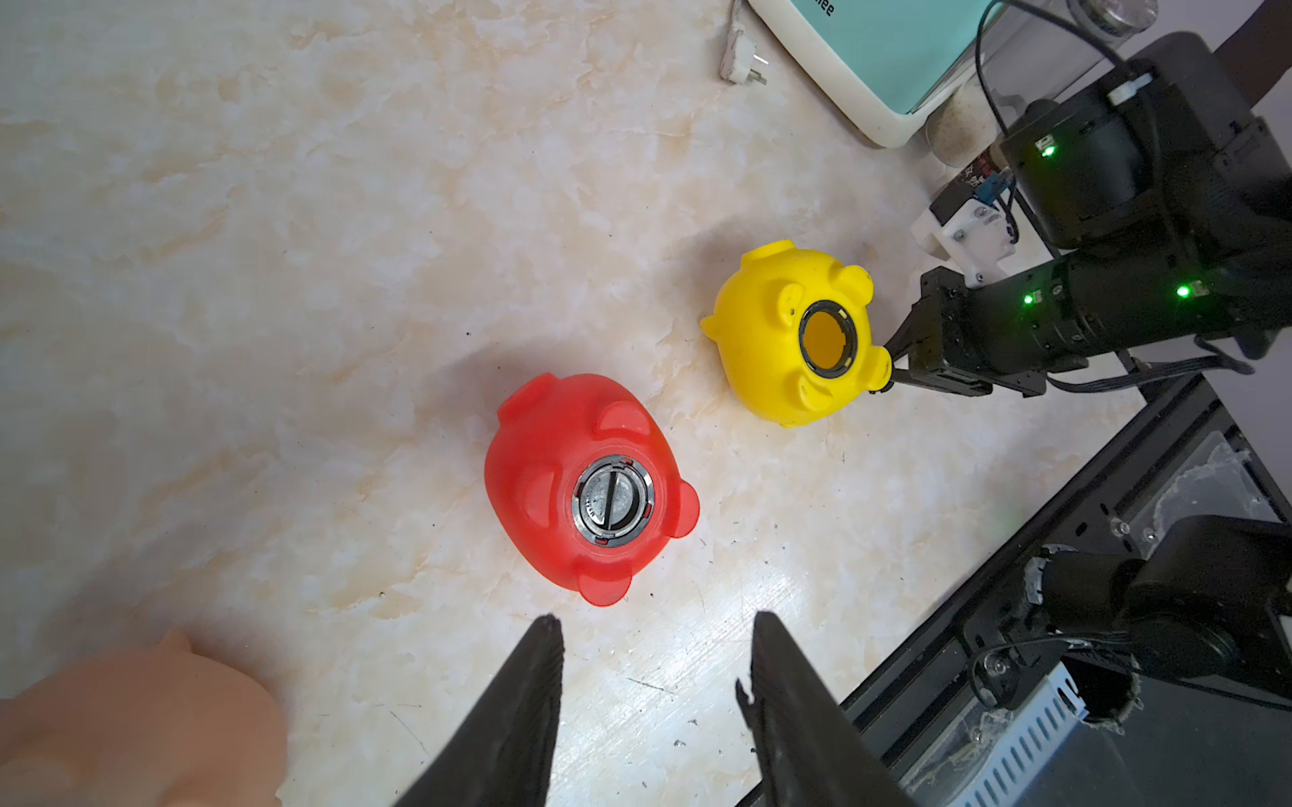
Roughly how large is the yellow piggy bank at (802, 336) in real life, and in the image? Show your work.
Physical size ≈ 11.1 cm
Edge pixels: (758, 249), (839, 408)
Size in pixels = √((839 − 758)² + (408 − 249)²) = 178 px
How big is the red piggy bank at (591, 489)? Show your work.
Physical size ≈ 11.4 cm
Edge pixels: (506, 401), (656, 556)
Size in pixels = √((656 − 506)² + (556 − 401)²) = 216 px
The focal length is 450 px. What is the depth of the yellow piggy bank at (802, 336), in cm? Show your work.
Depth = focal length × physical size ÷ size in pixels = 450 × 11.1 ÷ 178 = 28.1 cm
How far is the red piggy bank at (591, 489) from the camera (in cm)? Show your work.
Depth = focal length × physical size ÷ size in pixels = 450 × 11.4 ÷ 216 = 23.8 cm
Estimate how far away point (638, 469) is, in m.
0.239
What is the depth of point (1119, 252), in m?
0.227
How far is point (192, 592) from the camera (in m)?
0.263
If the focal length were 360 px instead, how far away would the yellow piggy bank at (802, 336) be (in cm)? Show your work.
Depth = focal length × physical size ÷ size in pixels = 360 × 11.1 ÷ 178 = 22.4 cm
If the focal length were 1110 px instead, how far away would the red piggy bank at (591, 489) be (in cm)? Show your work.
Depth = focal length × physical size ÷ size in pixels = 1110 × 11.4 ÷ 216 = 58.6 cm
